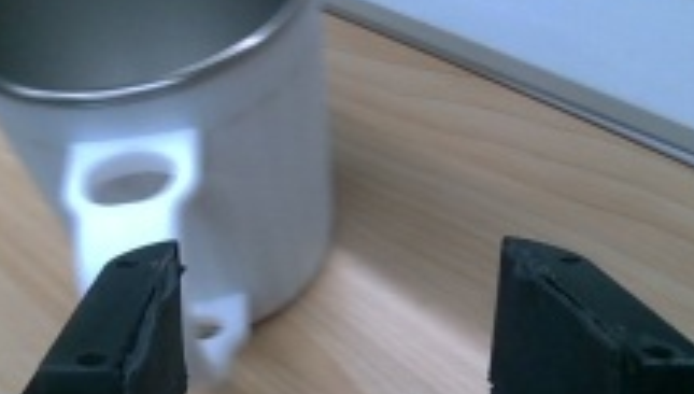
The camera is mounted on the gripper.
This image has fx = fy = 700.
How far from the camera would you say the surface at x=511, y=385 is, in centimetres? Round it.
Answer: 9
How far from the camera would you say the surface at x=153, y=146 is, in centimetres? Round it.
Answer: 14
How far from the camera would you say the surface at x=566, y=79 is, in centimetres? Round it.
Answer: 26
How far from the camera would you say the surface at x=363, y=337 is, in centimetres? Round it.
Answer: 21
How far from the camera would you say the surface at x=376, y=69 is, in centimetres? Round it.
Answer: 29
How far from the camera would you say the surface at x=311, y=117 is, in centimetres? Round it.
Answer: 17
